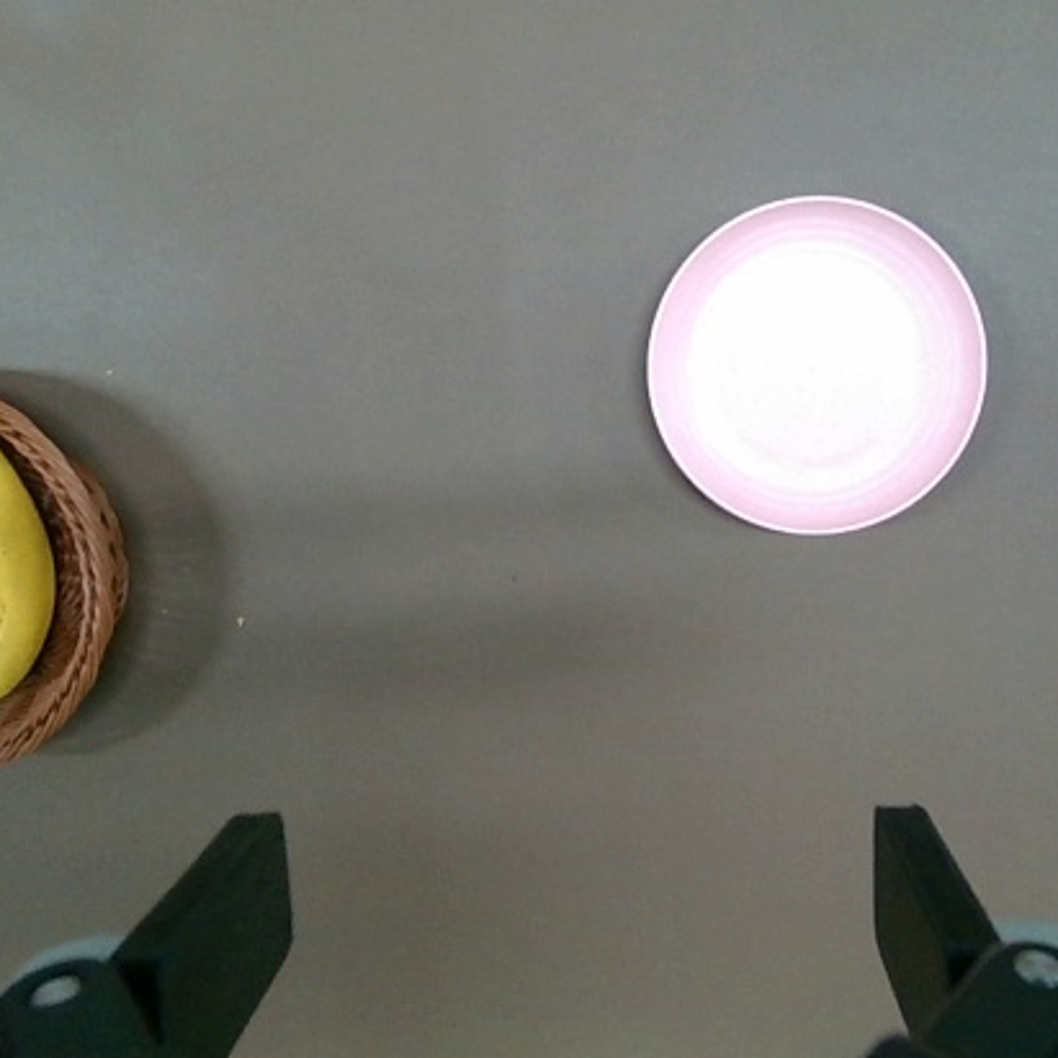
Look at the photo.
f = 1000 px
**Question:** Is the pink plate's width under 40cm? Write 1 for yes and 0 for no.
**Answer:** 1

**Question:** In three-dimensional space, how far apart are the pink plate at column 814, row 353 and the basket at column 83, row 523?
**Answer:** 43.6cm

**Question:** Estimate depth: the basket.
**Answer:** 56.8cm

